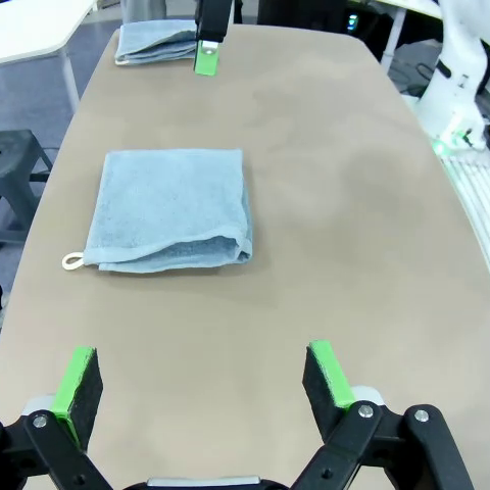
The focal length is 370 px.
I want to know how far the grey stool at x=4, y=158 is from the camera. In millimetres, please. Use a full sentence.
Relative to the camera, the grey stool at x=4, y=158 sits at a depth of 1189 millimetres.
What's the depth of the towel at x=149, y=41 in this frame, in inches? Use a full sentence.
The towel at x=149, y=41 appears at a camera distance of 26.3 inches.
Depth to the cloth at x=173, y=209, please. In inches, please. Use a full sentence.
The distance from the camera to the cloth at x=173, y=209 is 17.2 inches.
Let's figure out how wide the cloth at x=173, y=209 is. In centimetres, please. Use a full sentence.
The real width of the cloth at x=173, y=209 is roughly 18.7 centimetres.
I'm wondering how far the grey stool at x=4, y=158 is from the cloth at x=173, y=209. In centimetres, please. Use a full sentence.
From the cloth at x=173, y=209 to the grey stool at x=4, y=158 it is 105.6 centimetres.
